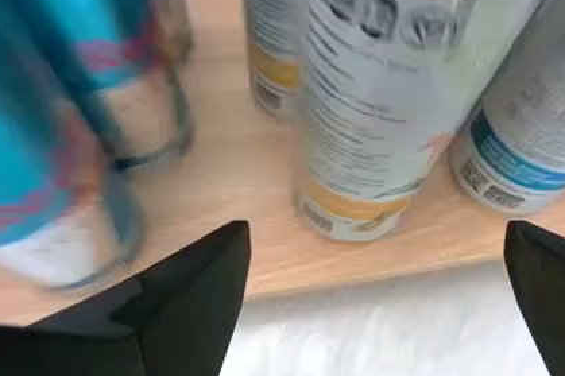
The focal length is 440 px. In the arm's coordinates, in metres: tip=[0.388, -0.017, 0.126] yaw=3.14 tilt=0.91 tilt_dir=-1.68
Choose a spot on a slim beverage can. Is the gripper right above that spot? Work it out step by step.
Slim beverage can: pixel (14, 196)
Where the gripper would land: (317, 337)
Gap right in the image ≈ -0.091 m
Gap up in the image ≈ 0.009 m
Image right, in the arm's axes = (cos(yaw), sin(yaw)) = (cos(3.14), sin(3.14)) = (-1.000, 0.002)
Image up, in the arm's axes = (-sin(yaw), cos(yaw)) = (-0.002, -1.000)
Move = gap right · image right + gap up · image up = -0.091 · (-1.000, 0.002) + 0.009 · (-0.002, -1.000) = (0.091, -0.009) m
Target = tip + move = (0.388, -0.017) + (0.091, -0.009) = (0.479, -0.026) m
Length of the move = √(0.091² + (-0.009)²) = 0.091 m
Lined up (within 0.02 m)? 0.091 ≥ 0.02, so no
